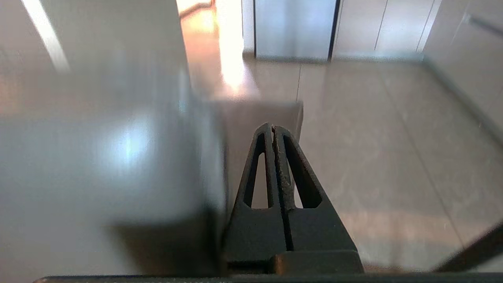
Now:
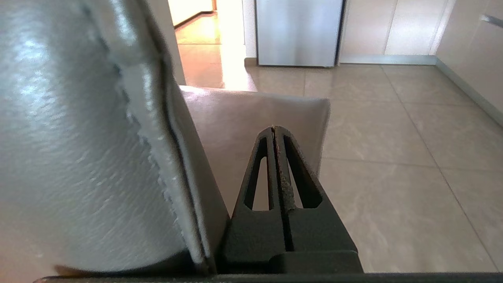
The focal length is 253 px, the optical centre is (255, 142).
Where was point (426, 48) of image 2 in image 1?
[414, 45]
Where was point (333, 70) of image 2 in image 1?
[326, 64]
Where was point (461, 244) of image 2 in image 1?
[431, 216]
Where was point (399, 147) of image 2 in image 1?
[384, 135]
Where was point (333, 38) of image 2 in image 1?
[327, 34]
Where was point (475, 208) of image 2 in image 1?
[446, 187]
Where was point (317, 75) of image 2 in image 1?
[312, 68]
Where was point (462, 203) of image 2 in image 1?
[435, 183]
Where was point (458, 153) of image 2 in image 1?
[436, 140]
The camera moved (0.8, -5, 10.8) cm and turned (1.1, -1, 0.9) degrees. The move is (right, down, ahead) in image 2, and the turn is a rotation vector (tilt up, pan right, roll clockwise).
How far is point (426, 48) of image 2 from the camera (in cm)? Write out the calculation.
In image 1: (414, 45)
Lens distortion: small
Without the rotation = (414, 45) rotated by (-1.1, 1, -0.9) degrees = (418, 47)
Shift in x = 418 − 426 = -8 px, too small to triangulate
Depth ≈ 186.7 cm
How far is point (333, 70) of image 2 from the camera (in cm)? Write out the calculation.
In image 1: (326, 64)
Lens distortion: small
Without the rotation = (326, 64) rotated by (-1.1, 1, -0.9) degrees = (329, 68)
Shift in x = 329 − 333 = -4 px, too small to triangulate
Depth ≈ 193.1 cm
